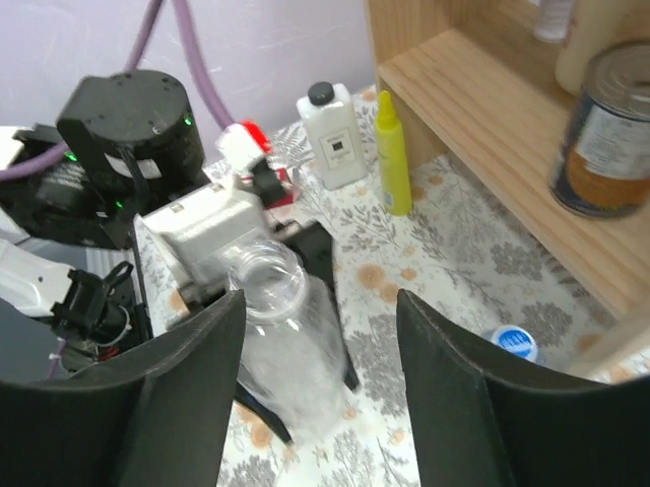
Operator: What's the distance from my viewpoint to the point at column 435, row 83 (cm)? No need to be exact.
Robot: 44cm
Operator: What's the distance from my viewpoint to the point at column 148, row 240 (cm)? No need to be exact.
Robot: 72cm
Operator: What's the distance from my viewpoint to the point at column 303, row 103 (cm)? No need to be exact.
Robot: 55cm
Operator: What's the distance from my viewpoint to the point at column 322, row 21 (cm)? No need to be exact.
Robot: 71cm
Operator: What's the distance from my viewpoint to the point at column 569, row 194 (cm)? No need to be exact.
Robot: 31cm
